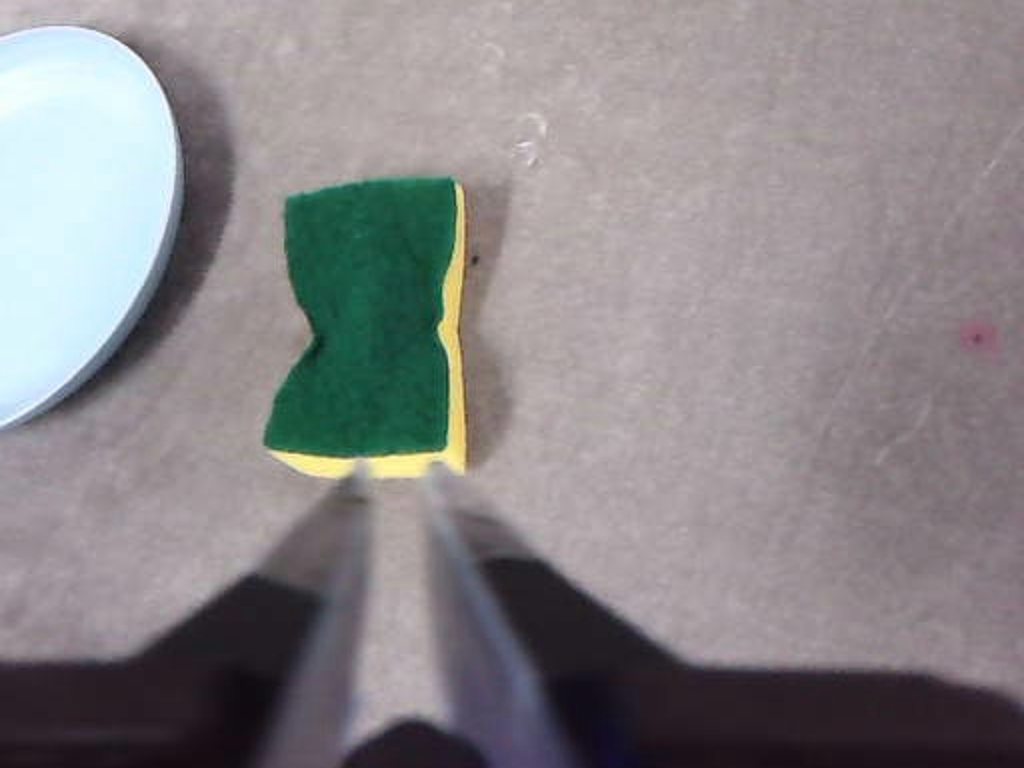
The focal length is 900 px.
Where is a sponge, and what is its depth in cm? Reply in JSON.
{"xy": [373, 393], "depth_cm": 29.6}
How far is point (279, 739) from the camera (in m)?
0.075
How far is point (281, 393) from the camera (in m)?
0.312
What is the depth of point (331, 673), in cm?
9.9
